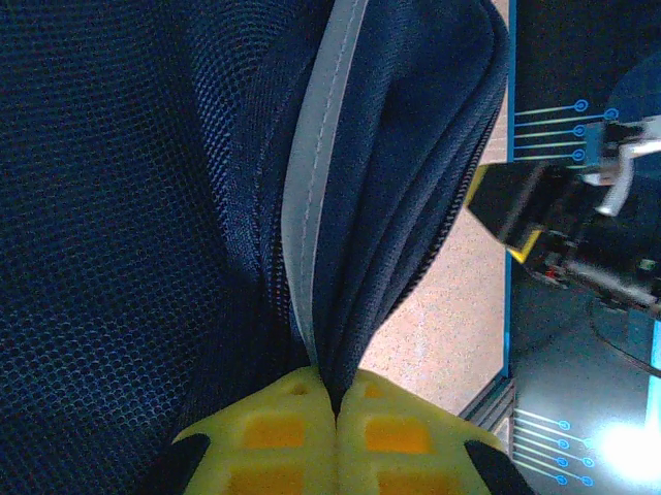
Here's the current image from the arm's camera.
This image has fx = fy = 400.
the surface at (563,315) further than 60 in from cam
Write 1 for yes and 0 for no.
0

What's the z-distance of the surface at (649,264) from the camera, in inches? A rough figure will do.
Estimated at 10 in.

I'm trying to figure out how much farther back the surface at (348,140) is than the surface at (265,423). Any idea, in inches? A rough figure will do.
1 in farther.

Estimate the distance between the camera and the surface at (165,387). Answer in inches. A rough figure will do.
It's 4 in away.

which one closer to camera, the surface at (397,420) or the surface at (33,370)?
Closer: the surface at (397,420)

dist the surface at (33,370) to the surface at (348,140), in inches? A rough figure will do.
They're about 4 in apart.

